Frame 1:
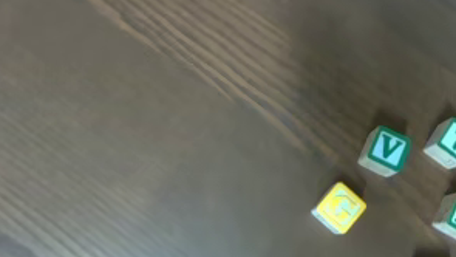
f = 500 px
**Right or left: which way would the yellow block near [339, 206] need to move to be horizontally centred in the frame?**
left

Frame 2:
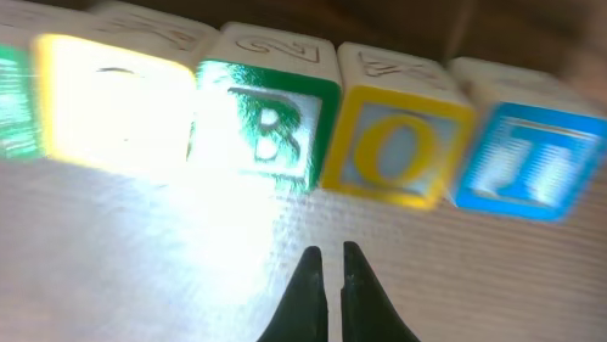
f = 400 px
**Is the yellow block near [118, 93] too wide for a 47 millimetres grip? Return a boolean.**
false

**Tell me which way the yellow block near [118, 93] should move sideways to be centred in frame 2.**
right

